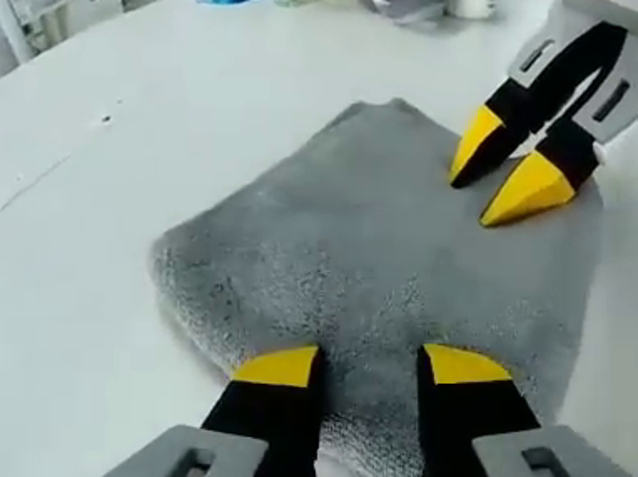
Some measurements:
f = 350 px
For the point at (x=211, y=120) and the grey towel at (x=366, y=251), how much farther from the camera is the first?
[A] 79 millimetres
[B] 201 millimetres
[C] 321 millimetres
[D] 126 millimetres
D

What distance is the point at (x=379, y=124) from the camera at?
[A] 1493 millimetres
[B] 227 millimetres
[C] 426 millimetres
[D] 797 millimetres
B

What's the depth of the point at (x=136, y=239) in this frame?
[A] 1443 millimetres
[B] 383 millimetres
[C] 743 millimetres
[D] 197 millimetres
D

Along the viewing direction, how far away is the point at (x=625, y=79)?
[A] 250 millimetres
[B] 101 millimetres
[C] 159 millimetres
B

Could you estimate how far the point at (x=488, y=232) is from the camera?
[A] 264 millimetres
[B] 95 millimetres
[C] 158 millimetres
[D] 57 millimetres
C

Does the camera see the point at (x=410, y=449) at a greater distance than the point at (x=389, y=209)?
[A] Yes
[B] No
B

